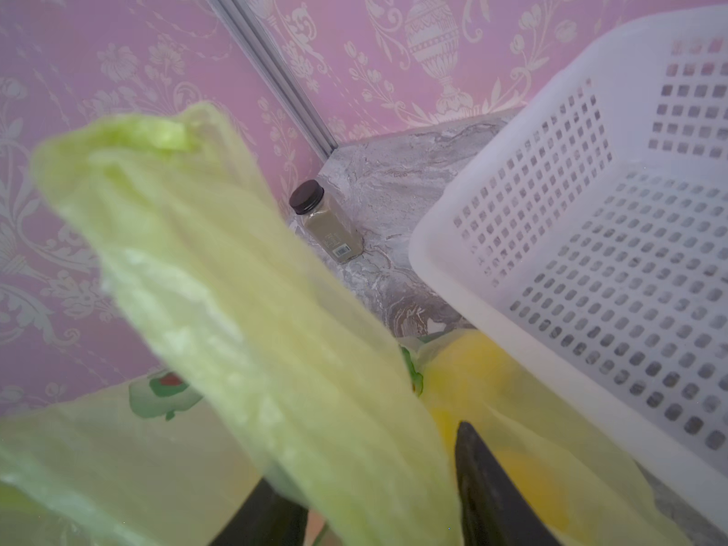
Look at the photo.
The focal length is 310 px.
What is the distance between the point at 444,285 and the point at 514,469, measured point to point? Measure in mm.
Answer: 106 mm
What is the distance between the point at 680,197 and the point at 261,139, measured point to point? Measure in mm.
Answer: 631 mm
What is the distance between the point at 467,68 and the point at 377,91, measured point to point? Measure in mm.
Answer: 168 mm
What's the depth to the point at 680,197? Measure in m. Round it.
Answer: 0.23 m
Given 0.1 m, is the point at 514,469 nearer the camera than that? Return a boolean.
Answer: false
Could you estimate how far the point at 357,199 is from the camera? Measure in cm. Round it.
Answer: 50 cm
